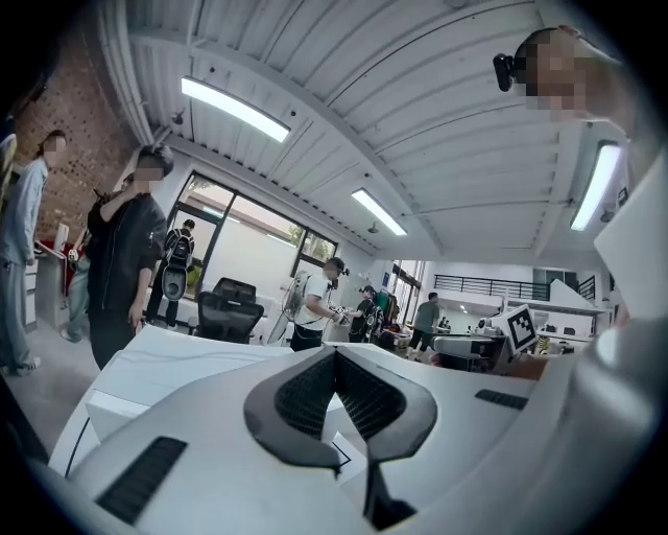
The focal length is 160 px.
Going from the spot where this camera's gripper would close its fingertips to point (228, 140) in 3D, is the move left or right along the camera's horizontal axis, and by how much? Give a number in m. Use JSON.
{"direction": "left", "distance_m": 1.616}

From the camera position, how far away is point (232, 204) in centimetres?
261.3

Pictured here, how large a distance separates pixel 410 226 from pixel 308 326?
2.626 metres

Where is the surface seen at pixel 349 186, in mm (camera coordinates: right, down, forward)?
(238, -1301, 2332)

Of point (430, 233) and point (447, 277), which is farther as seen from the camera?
point (447, 277)

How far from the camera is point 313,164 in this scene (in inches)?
80.54

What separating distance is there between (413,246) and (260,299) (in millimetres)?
3778

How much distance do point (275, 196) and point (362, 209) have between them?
5.652ft

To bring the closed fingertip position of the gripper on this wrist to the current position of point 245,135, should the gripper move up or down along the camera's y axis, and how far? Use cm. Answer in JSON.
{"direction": "up", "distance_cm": 190.4}

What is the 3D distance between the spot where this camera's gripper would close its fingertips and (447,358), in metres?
0.255

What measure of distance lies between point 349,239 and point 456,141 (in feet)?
10.016

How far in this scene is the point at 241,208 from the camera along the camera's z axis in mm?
2756

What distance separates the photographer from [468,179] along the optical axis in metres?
1.410

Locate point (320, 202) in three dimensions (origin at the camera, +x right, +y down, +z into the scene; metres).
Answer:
(-0.265, -1.330, 3.017)

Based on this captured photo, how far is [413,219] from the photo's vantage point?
2.411 meters

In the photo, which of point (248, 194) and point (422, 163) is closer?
point (422, 163)

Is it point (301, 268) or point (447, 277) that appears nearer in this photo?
point (301, 268)

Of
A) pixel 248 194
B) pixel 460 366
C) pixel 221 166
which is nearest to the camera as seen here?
pixel 460 366

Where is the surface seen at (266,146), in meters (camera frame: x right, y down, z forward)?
(-0.963, -1.738, 1.822)

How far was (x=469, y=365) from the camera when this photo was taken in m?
0.204

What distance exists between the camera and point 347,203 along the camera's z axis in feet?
9.243

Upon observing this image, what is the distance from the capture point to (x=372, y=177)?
1.989m

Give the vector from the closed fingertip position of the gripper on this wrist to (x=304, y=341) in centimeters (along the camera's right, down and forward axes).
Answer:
(-31.2, 68.7, 139.4)

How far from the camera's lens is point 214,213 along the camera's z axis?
2.427 m

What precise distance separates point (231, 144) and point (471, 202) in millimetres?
3668

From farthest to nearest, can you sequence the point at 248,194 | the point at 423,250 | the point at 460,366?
the point at 423,250 > the point at 248,194 > the point at 460,366

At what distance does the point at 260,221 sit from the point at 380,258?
10.870 ft
